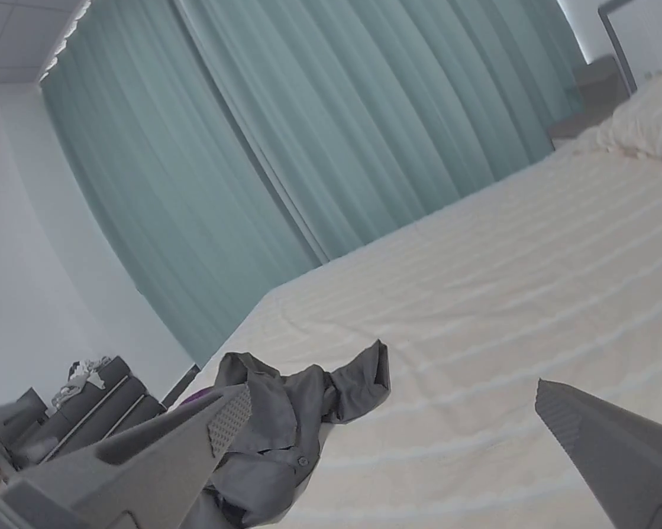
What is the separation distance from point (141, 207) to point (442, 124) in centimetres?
203.1

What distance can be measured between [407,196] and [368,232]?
29.1 cm

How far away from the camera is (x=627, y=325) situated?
265mm

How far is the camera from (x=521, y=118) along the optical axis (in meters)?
1.213

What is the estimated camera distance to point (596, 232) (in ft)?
1.435

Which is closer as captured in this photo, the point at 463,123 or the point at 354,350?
the point at 354,350

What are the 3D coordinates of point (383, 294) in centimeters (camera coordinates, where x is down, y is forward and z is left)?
(8.0, 80.4, -13.8)

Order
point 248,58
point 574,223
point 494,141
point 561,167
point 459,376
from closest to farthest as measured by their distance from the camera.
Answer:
1. point 459,376
2. point 574,223
3. point 561,167
4. point 494,141
5. point 248,58

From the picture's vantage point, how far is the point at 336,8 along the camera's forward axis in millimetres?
1206

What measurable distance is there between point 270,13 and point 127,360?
240.0cm

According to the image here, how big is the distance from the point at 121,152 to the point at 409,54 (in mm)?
1964

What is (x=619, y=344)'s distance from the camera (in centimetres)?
25.7

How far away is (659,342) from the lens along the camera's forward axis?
0.215 m

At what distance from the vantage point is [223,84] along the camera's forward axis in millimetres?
1498

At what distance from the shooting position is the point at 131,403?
194.5 cm

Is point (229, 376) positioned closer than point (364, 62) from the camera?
Yes

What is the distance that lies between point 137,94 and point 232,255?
1229 millimetres

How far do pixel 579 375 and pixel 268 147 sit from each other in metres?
1.644

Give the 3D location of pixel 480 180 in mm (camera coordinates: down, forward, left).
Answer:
(-417, 1369, -740)

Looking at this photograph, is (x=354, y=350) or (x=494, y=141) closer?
(x=354, y=350)

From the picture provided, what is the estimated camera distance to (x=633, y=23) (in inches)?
20.78

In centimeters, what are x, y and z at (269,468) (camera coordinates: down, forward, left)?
(28.2, 38.8, 9.3)

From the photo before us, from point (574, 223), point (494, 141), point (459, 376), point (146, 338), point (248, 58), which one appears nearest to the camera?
point (459, 376)
